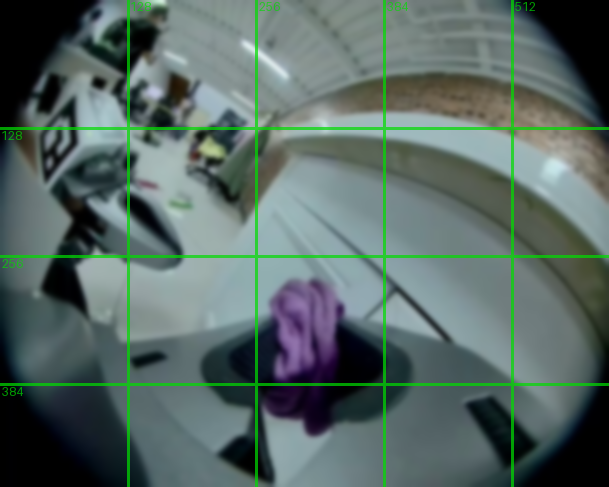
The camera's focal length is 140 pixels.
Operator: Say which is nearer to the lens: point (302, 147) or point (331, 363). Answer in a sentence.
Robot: Of point (302, 147) and point (331, 363), nearest the camera position is point (331, 363).
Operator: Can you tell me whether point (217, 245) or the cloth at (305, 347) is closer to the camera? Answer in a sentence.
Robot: Of point (217, 245) and the cloth at (305, 347), the lower depth value goes to the cloth at (305, 347).
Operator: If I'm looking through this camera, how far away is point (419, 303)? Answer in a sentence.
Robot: Along the camera's viewing axis, point (419, 303) is 8.7 cm out.
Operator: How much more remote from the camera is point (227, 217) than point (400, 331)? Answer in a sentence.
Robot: The difference in camera distance, point (227, 217) minus point (400, 331), is 150.0 cm.
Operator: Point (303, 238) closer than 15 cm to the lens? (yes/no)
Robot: No.
